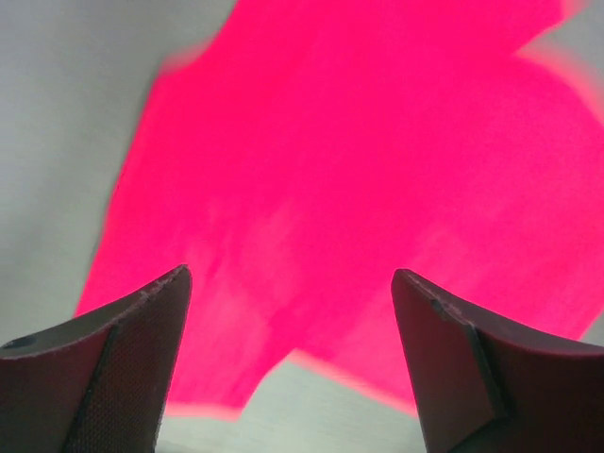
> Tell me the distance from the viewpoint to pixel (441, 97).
About 34.8 cm
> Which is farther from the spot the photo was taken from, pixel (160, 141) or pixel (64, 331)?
Pixel (160, 141)
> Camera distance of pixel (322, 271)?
About 37.2 cm
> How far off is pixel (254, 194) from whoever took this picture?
About 32.7 cm
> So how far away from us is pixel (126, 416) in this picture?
About 9.3 cm
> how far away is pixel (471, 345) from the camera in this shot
About 8.4 cm
